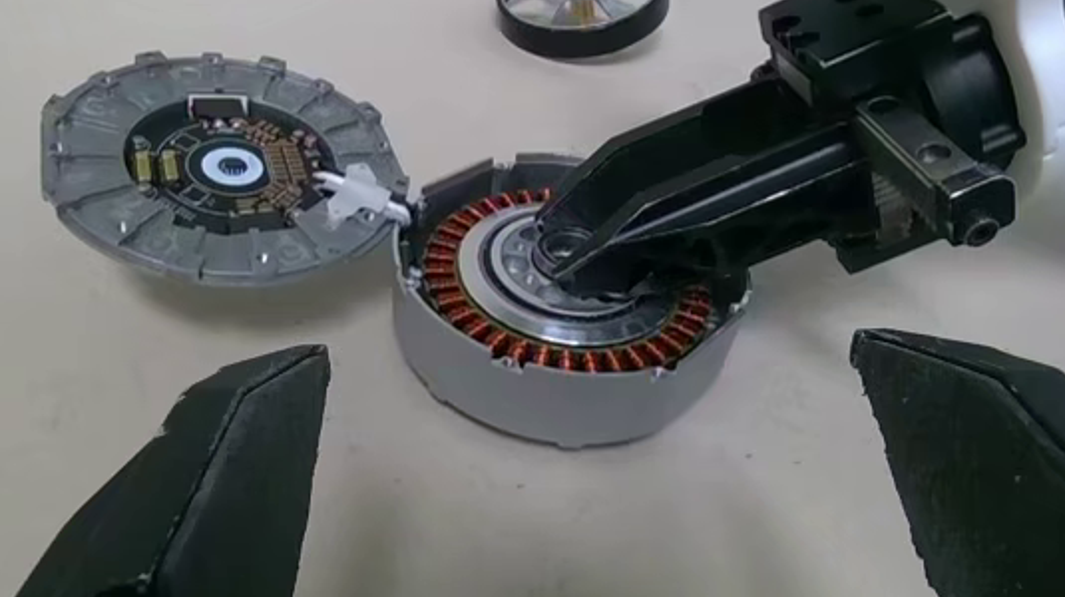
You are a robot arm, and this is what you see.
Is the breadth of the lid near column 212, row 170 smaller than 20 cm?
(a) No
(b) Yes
(b)

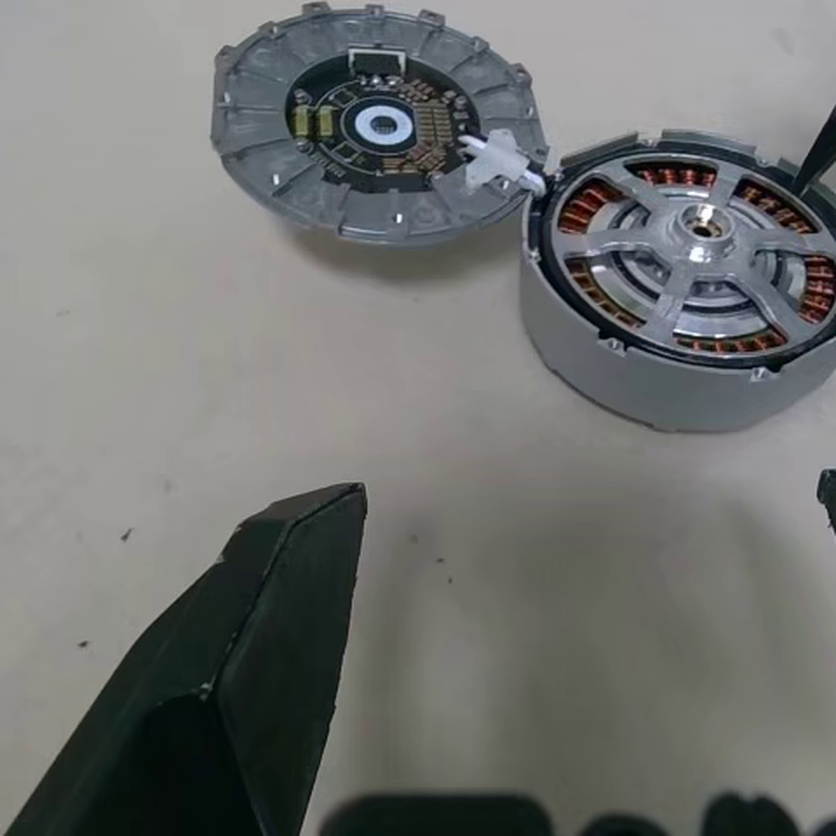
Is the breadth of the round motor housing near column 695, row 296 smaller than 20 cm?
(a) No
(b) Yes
(b)

